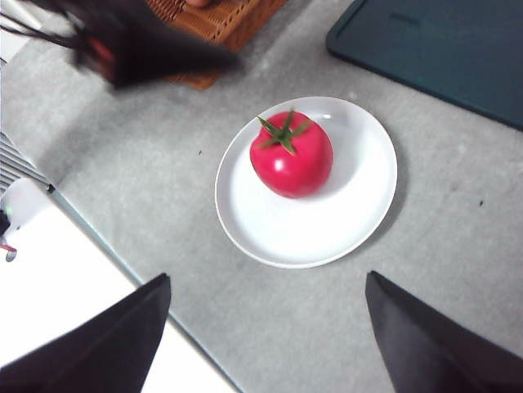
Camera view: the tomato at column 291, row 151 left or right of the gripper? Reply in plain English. Confirmed: right.
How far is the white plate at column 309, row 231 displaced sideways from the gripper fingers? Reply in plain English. 4.0 cm to the right, approximately.
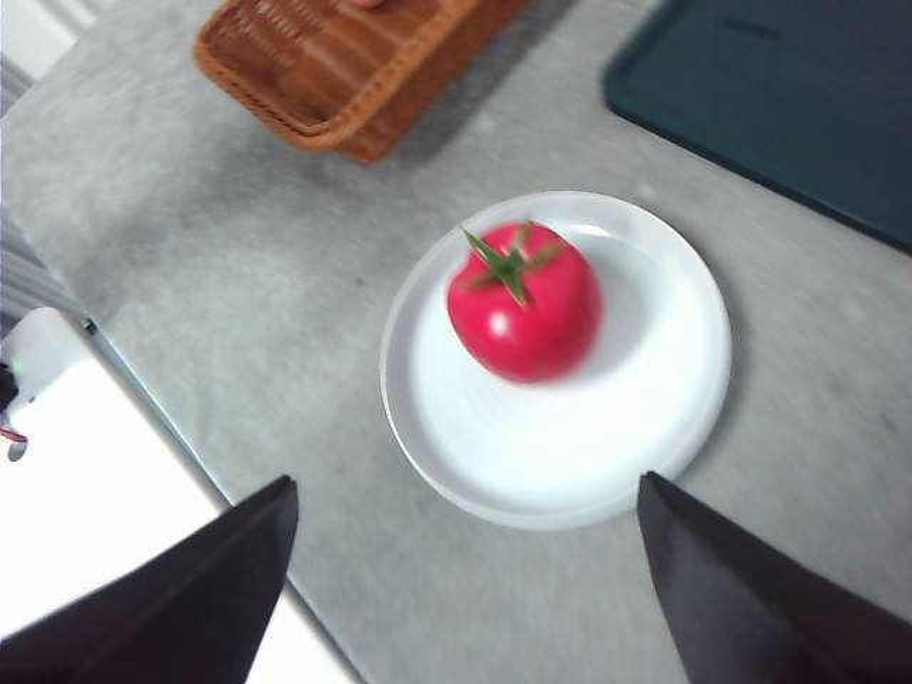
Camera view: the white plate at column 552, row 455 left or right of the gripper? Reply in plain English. Confirmed: right.
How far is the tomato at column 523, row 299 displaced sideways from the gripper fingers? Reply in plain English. 2.6 cm to the right, approximately.
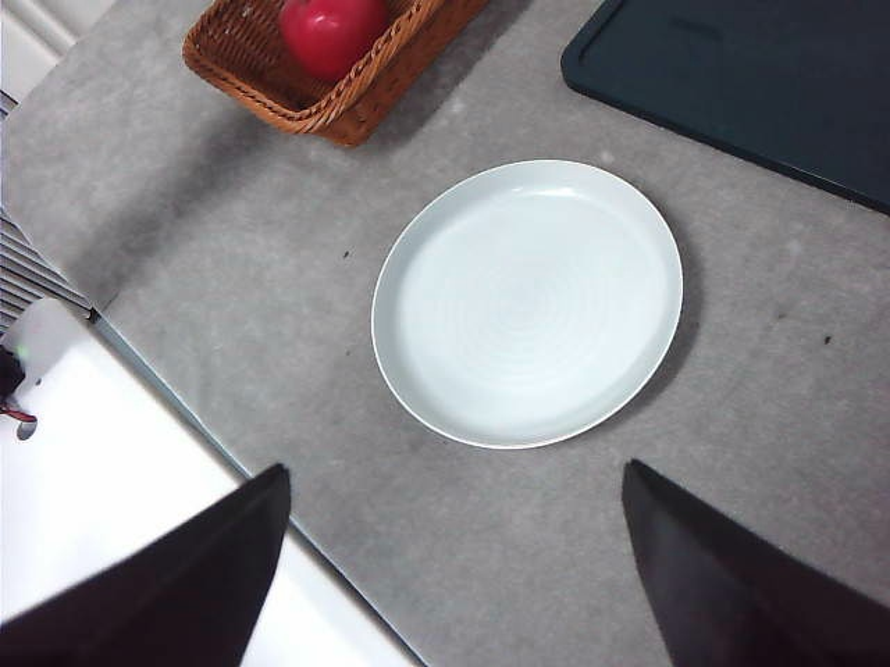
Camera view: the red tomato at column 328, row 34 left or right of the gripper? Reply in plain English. Confirmed: left.
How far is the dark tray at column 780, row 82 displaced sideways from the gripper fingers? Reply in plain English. 19.4 cm to the right, approximately.
